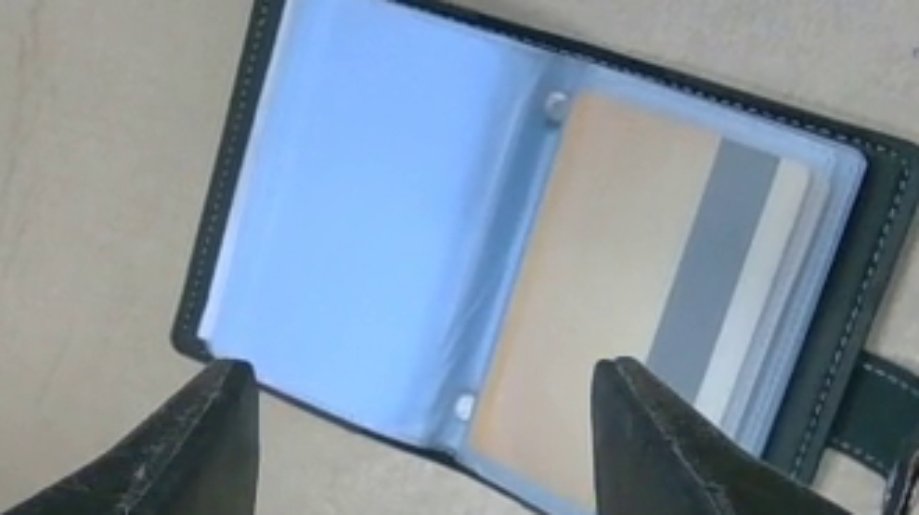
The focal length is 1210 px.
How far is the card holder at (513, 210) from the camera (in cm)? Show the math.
Physical span ≈ 9.9 cm
Edge pixels: (510, 493), (639, 63)
Span in the image = √((639 - 510)² + (493 - 63)²) = 449 px
Depth = focal length × physical span / span in the image = 1210 × 9.9 / 449 = 26.7 cm
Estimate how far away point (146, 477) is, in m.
0.104
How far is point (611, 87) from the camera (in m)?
0.256
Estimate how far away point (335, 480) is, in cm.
31.0
